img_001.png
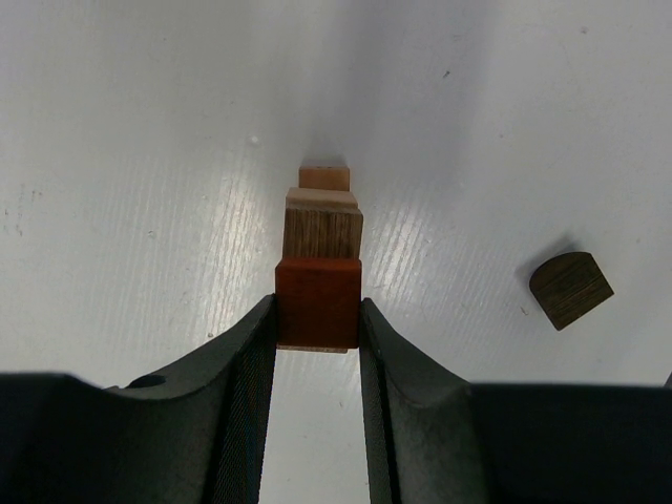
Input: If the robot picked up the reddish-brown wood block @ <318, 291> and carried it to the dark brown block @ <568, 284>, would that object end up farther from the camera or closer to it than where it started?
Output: farther
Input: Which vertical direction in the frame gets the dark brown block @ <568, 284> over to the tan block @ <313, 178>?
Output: up
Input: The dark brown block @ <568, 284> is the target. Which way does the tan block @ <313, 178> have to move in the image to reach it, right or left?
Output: right
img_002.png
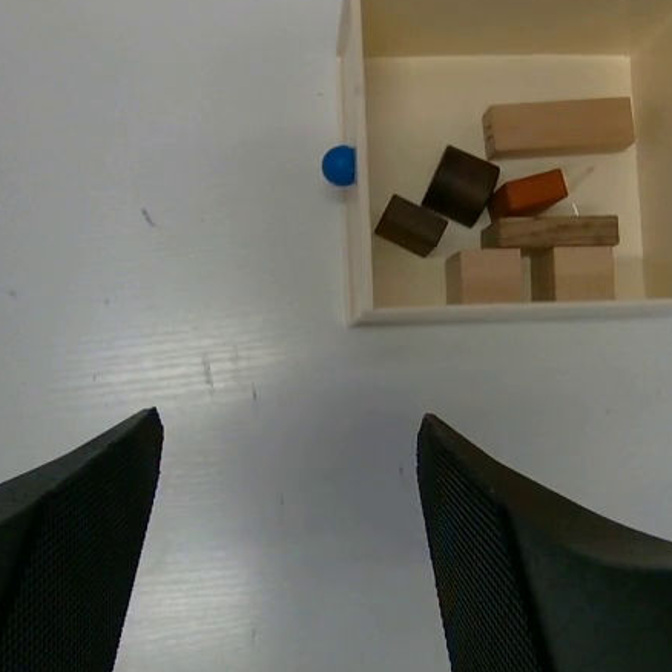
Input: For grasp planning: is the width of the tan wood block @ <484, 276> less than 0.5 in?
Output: nope
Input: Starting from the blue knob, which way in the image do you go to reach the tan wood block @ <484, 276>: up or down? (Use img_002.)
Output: down
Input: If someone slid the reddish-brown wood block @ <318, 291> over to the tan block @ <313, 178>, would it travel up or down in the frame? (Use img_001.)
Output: up
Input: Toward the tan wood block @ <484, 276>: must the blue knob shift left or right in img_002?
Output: right
